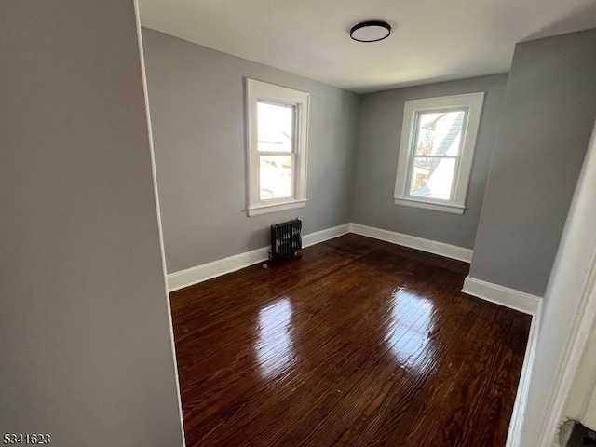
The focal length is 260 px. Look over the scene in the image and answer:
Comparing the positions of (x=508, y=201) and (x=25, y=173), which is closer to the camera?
(x=25, y=173)

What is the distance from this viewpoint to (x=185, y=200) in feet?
8.45

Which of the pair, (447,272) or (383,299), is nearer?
(383,299)

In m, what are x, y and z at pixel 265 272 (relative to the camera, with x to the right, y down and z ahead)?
(-0.39, 0.59, 3.09)

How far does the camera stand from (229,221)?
2.97m

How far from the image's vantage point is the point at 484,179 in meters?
3.21

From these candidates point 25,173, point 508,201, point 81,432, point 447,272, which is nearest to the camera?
point 25,173

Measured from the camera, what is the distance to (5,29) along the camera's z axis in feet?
1.56

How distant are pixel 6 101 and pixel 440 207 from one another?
161 inches

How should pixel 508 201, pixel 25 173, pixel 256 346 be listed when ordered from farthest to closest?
pixel 508 201
pixel 256 346
pixel 25 173

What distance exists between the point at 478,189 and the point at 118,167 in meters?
3.85

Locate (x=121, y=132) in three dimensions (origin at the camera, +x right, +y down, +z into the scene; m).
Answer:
(-0.45, -0.23, 0.65)

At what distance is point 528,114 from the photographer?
2176 millimetres

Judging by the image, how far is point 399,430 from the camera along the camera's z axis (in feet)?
4.43

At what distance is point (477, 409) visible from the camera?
4.83ft

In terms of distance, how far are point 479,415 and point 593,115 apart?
2320 mm

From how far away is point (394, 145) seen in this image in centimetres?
398

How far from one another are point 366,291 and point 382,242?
175 centimetres

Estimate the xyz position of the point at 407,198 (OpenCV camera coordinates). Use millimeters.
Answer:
(1700, -383, 3965)

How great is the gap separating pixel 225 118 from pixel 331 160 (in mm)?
1889

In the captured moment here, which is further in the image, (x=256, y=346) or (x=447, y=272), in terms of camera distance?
(x=447, y=272)

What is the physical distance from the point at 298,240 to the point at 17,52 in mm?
3223

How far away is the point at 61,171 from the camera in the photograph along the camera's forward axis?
584 mm
